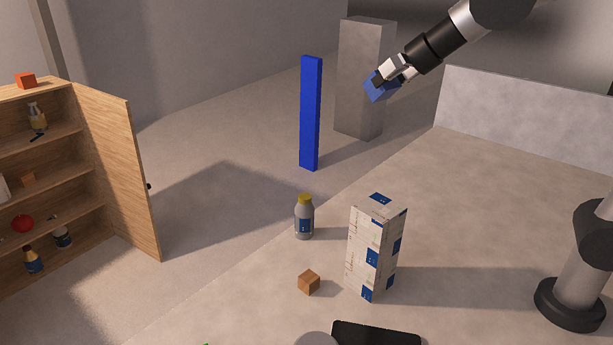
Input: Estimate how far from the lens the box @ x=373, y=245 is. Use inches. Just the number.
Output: 27.1
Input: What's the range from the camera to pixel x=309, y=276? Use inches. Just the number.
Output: 30.2
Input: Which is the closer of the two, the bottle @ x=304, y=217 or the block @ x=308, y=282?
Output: block
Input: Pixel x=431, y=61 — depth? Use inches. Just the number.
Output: 24.8
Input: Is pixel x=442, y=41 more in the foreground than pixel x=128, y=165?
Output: Yep.
